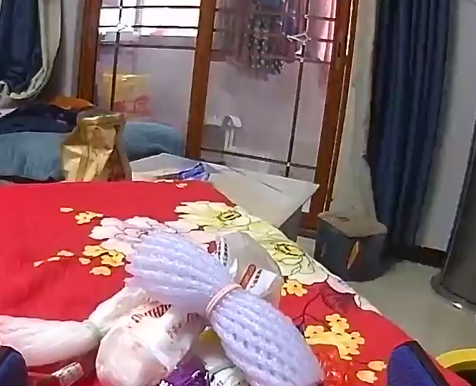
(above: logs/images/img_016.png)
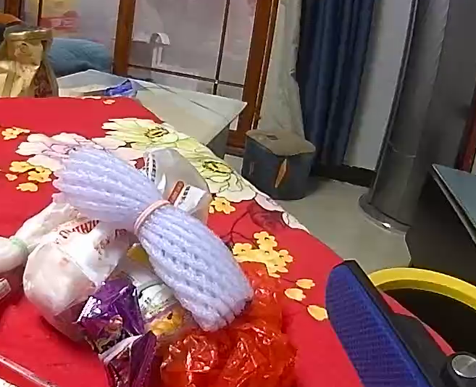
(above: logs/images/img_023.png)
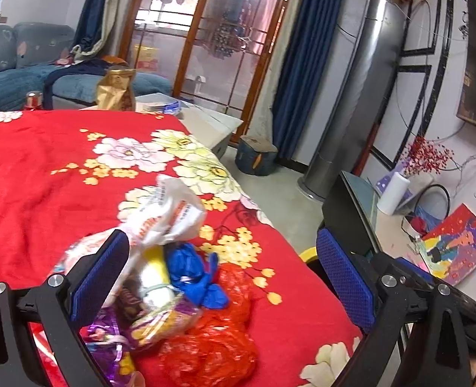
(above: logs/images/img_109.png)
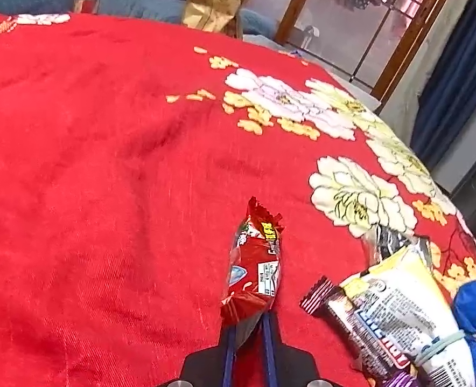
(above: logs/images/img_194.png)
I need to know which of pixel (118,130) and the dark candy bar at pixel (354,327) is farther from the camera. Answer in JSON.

{"value": "pixel (118,130)"}

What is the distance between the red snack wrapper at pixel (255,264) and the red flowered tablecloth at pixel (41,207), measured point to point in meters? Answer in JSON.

{"value_m": 0.11}

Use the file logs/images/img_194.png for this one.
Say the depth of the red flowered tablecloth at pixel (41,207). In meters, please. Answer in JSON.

{"value_m": 0.15}

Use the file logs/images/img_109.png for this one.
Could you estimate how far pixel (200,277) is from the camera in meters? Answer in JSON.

{"value_m": 0.22}

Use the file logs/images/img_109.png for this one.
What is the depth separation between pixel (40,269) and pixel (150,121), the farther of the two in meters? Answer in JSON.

{"value_m": 0.42}

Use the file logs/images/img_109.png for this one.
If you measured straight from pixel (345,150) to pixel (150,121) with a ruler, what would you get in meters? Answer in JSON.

{"value_m": 1.57}

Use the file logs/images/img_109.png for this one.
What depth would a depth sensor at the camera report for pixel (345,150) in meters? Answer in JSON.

{"value_m": 1.69}

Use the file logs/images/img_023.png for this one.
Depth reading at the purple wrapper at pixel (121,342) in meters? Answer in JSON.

{"value_m": 0.22}

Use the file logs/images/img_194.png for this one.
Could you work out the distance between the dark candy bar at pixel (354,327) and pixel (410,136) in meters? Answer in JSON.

{"value_m": 1.93}

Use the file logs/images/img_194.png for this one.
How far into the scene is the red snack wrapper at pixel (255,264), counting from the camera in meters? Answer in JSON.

{"value_m": 0.14}

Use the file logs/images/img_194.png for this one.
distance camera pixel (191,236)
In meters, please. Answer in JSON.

{"value_m": 0.17}

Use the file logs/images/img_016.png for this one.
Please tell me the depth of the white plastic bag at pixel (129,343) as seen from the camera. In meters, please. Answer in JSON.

{"value_m": 0.25}

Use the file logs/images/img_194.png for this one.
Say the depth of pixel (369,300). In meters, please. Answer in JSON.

{"value_m": 0.16}

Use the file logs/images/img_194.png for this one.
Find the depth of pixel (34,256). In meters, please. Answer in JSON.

{"value_m": 0.12}

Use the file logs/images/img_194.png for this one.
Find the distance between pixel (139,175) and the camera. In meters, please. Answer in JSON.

{"value_m": 0.18}

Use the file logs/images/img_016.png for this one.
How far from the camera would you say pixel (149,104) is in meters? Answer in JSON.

{"value_m": 2.75}

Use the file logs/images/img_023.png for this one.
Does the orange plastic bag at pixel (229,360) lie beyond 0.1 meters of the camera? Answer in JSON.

{"value": true}

